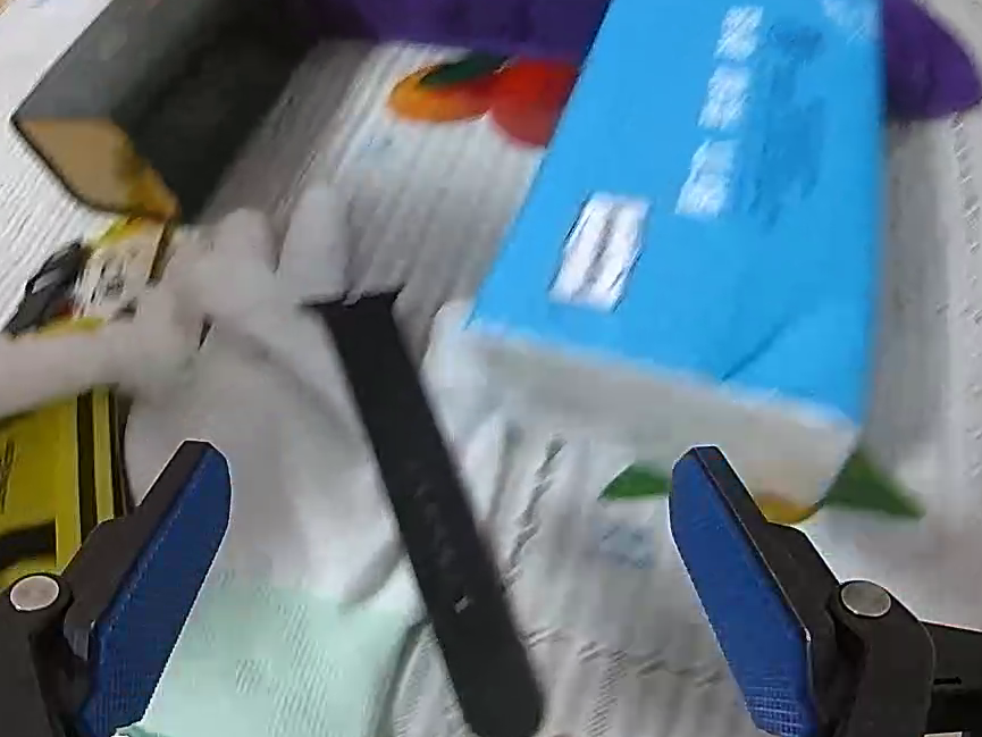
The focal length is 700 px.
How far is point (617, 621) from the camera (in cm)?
15.3
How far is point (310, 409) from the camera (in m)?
0.20
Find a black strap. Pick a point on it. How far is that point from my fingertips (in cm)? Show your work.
Where the fingertips would meet: at (456, 461), depth ≈ 12.9 cm
Black strap: at (424, 519), depth ≈ 17.3 cm
Ahead = object depth - fingertip depth = 17.3 - 12.9 = 4.4 cm
Right of the fingertips ≈ -0.8 cm
Down from the fingertips ≈ 2.8 cm
Distance = √(ahead² + right² + down²) = √(4.4² + (-0.8)² + 2.8²) = 5.3 cm
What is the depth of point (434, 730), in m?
0.15
